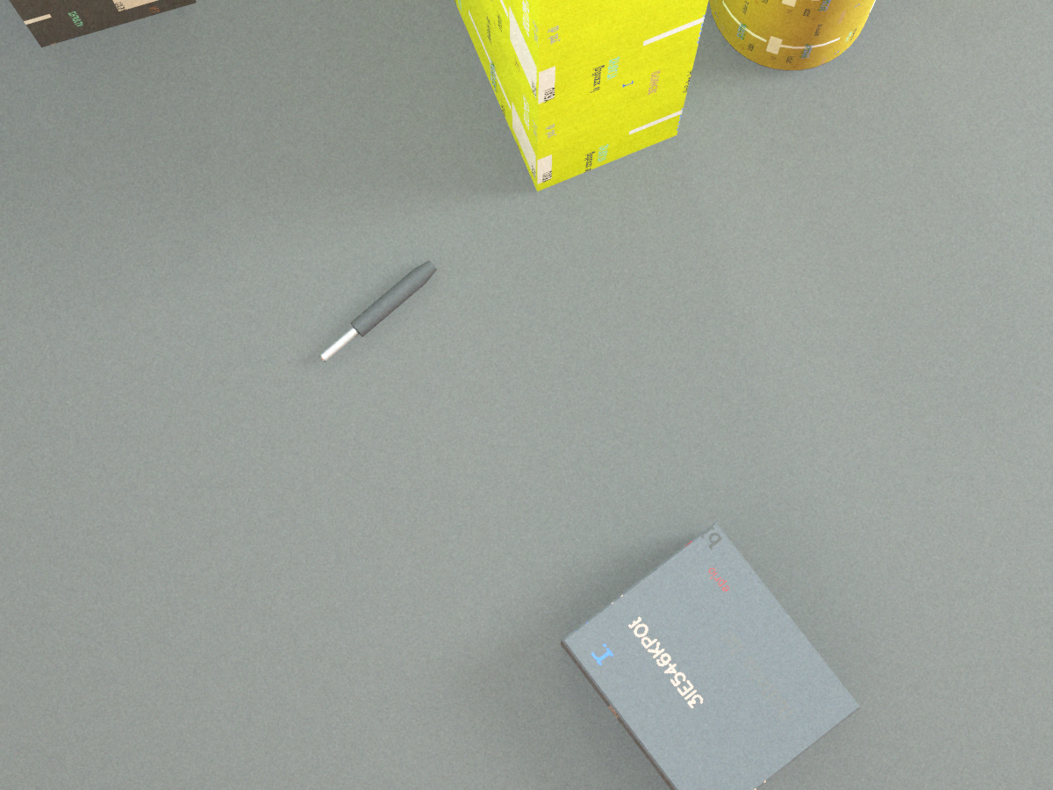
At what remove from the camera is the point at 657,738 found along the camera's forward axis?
0.757 m

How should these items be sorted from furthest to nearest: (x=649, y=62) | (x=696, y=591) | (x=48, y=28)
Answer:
(x=48, y=28) > (x=696, y=591) > (x=649, y=62)

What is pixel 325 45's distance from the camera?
83.4 cm

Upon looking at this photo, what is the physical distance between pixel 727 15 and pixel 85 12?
0.838 ft

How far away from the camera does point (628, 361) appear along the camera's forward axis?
0.811 meters

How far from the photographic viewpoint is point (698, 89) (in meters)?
0.831

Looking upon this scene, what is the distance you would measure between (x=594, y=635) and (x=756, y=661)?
61 mm

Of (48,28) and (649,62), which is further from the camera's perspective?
(48,28)

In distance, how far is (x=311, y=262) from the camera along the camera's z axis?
81.8 centimetres

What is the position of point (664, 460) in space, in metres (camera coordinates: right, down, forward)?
(0.054, 0.026, 0.804)

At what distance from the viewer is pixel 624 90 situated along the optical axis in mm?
739

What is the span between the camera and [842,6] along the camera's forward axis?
29.99 inches

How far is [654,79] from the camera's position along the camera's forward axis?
2.429 ft

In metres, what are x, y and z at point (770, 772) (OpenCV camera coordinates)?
(0.090, 0.139, 0.755)

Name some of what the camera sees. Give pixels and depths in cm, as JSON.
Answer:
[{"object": "plug", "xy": [383, 307], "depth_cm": 80.7}]

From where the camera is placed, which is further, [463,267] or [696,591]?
[463,267]

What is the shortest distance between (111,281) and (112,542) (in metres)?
0.105

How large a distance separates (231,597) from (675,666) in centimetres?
17.5
